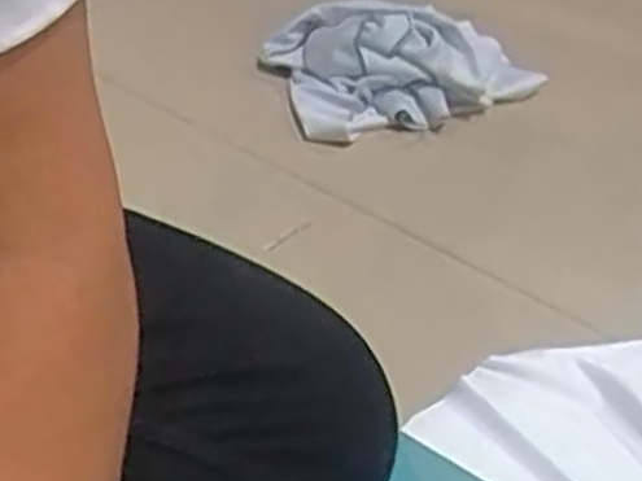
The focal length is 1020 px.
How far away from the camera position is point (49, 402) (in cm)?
30.0

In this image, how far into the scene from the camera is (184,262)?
441 mm

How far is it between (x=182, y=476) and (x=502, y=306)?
0.40 metres

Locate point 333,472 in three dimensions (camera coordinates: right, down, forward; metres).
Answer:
(0.005, 0.095, 0.417)

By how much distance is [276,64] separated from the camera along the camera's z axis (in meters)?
0.93

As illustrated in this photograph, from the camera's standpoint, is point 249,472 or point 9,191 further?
point 249,472

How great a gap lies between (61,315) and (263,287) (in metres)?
0.18

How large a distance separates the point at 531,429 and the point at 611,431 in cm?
5.9

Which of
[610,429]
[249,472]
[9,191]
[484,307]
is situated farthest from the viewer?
[484,307]

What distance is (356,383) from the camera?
1.478 ft

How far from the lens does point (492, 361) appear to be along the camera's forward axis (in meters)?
0.67

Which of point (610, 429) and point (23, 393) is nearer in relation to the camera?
point (23, 393)

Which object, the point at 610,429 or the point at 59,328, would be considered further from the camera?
the point at 610,429

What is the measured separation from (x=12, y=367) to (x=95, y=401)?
0.03 m

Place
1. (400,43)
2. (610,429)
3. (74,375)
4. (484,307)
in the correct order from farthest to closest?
(400,43)
(484,307)
(610,429)
(74,375)

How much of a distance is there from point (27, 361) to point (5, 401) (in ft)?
0.05

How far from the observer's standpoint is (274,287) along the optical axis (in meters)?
0.48

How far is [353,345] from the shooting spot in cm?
46.9

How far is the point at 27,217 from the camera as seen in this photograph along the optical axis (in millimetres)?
279

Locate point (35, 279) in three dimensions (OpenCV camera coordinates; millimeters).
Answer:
(-82, 11, 287)

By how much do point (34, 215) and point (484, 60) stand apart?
69.4cm

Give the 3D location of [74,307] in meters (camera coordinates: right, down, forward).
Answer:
(-0.073, 0.020, 0.296)

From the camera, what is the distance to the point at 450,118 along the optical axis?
35.09 inches
